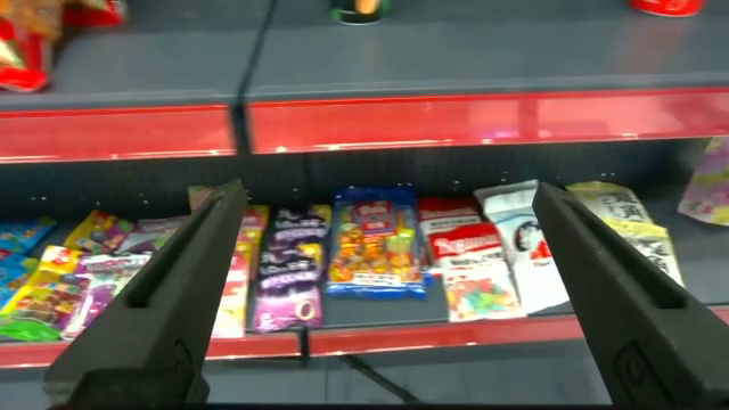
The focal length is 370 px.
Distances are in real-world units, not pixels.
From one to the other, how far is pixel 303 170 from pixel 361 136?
44.2 centimetres

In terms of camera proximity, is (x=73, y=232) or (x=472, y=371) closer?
(x=73, y=232)

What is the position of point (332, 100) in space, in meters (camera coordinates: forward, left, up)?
(0.291, 0.025, 0.086)

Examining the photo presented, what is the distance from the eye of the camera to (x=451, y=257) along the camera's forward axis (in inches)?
25.10

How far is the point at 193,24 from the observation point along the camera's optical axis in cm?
40.5

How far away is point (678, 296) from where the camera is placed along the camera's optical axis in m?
0.080

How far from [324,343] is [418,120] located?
16.75 inches

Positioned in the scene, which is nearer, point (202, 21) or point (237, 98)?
point (237, 98)

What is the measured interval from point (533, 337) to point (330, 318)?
1.107ft

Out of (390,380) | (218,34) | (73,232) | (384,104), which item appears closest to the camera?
(384,104)

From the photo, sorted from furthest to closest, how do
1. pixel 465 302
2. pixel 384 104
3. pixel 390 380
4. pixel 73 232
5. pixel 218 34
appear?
pixel 390 380 → pixel 73 232 → pixel 465 302 → pixel 218 34 → pixel 384 104

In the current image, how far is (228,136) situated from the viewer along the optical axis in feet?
0.997

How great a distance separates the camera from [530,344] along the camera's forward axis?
971 millimetres

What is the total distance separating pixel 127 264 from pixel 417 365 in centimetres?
68.8

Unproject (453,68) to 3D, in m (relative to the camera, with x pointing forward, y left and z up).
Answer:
(0.319, -0.076, 0.122)

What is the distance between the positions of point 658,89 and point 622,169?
1.870 feet

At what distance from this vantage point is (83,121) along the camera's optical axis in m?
0.296

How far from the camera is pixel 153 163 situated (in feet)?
2.287

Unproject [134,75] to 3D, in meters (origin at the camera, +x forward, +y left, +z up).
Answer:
(0.322, 0.199, 0.118)

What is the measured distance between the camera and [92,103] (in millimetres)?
293

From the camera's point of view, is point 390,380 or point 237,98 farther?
point 390,380

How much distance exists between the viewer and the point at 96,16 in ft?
1.340

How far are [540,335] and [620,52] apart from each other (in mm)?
453
